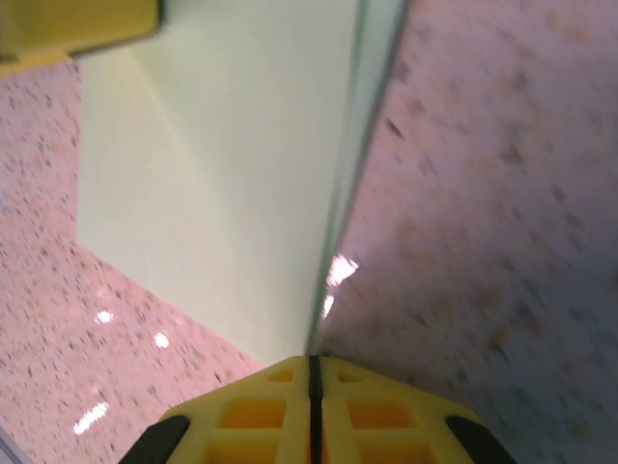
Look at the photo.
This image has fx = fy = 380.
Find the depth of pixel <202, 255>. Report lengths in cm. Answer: 10.6
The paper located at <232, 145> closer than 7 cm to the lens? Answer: no
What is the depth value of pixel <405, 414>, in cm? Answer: 6.7
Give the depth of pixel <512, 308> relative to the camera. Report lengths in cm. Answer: 6.9
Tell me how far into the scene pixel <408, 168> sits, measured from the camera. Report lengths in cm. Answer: 7.3
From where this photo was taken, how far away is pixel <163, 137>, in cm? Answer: 10.3
